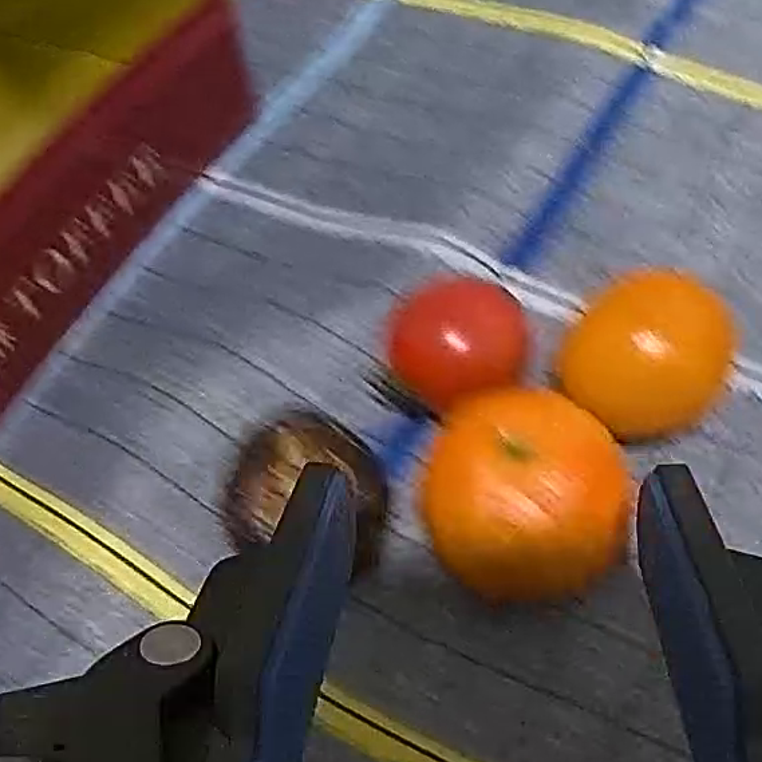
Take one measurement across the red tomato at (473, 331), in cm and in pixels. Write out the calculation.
Physical size: about 3.0 cm
Opposite edges: (388, 366), (523, 312)
Apparent size = sqrt((523 - 388)^2 + (366 - 312)^2) = 145 px
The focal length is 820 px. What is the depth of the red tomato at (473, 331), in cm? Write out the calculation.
Depth = focal length * physical size / apparent size = 820 * 3.0 / 145 = 17.0 cm
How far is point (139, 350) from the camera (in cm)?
19.3
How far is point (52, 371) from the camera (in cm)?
19.2
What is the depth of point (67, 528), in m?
0.158
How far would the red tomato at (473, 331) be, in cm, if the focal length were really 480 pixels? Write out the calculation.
Depth = focal length * physical size / apparent size = 480 * 3.0 / 145 = 9.9 cm
